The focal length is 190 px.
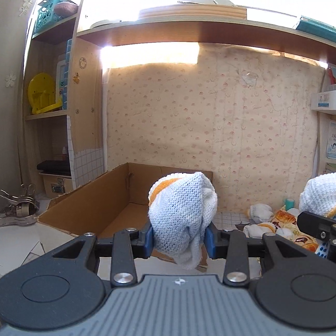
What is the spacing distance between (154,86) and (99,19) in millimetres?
251

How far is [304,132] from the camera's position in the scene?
0.380 m

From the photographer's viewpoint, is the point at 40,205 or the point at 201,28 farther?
the point at 40,205

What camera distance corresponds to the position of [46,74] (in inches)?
17.26

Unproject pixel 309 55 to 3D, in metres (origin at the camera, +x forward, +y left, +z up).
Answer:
(0.303, -0.327, 0.272)

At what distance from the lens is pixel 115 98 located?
1.579 feet

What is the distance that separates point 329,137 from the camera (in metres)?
0.349

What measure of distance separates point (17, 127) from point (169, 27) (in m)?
0.472

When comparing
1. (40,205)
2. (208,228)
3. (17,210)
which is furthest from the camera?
(40,205)

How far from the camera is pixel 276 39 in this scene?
276mm

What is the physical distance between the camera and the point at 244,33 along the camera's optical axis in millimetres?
291

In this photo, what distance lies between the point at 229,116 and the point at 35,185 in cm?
58.4

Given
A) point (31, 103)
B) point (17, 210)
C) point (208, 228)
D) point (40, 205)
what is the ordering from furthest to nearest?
point (40, 205), point (31, 103), point (17, 210), point (208, 228)

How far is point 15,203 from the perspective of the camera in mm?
364

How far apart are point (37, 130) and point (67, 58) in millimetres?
247

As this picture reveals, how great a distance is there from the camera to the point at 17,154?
0.424m

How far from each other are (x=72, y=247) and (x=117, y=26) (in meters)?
0.401

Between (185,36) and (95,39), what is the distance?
21.6cm

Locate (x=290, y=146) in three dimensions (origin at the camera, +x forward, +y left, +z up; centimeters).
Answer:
(40.1, -29.8, 5.6)

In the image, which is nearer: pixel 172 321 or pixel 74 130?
pixel 172 321

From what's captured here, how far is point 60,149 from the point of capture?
55.2 centimetres

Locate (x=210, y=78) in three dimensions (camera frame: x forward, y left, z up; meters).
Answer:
(0.410, -0.098, 0.211)
